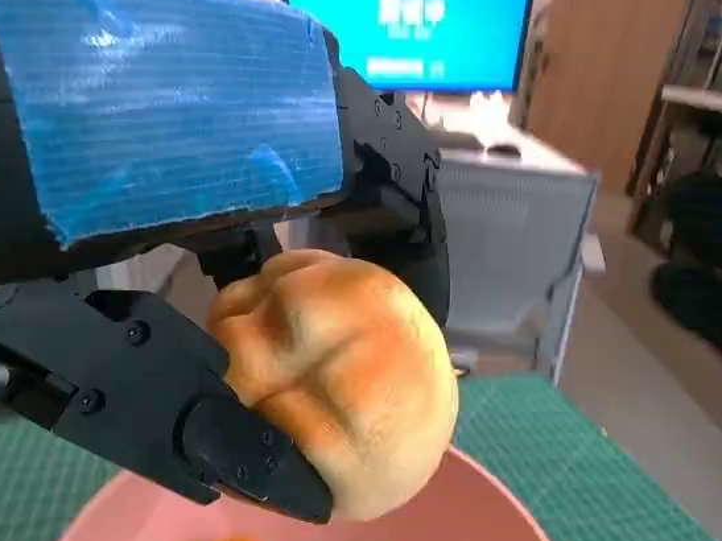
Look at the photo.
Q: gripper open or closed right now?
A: It's partly closed, with the fingers gripped around a round bun.
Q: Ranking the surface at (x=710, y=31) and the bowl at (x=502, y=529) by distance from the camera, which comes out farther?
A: The surface at (x=710, y=31)
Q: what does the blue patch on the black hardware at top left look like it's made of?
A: It looks like strips of shiny plastic tape.
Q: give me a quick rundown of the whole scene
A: A black gripper is holding a golden-brown bun above a pink round container, which sits on a green gridded surface. Behind it there's a grey mesh-like panel, a lit blue screen and a wooden door or panel, all blurry. It looks like an indoor workspace.
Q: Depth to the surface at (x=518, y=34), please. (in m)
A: 1.05 m
